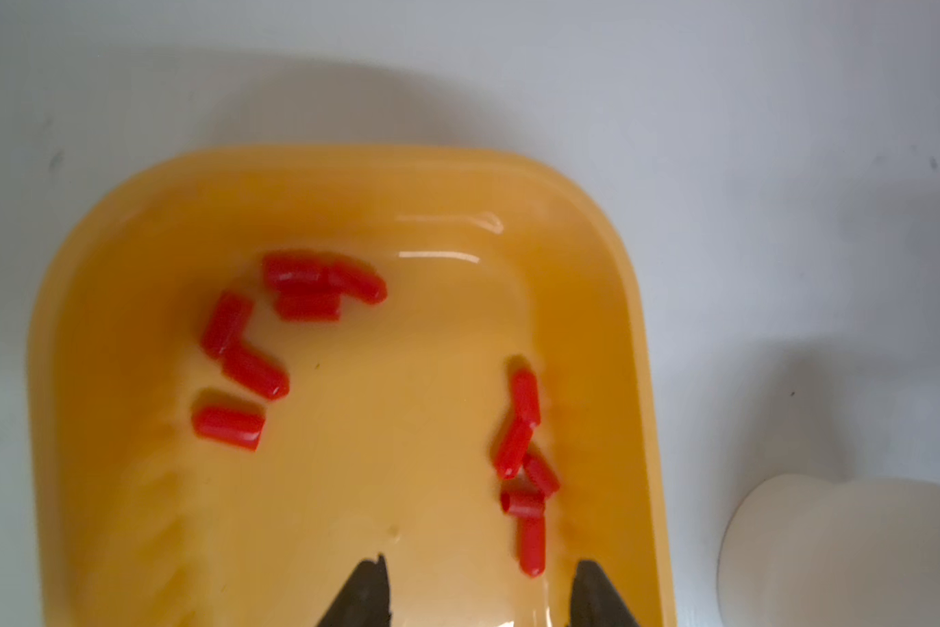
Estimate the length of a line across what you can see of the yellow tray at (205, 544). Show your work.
Actual size ≈ 16.7 cm
Edges: (33, 448), (654, 435)
Size in pixels = √((654 - 33)² + (448 - 435)²) = 621 px
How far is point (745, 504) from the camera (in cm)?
23.9
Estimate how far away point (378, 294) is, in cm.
18.3
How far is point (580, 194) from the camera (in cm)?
14.9
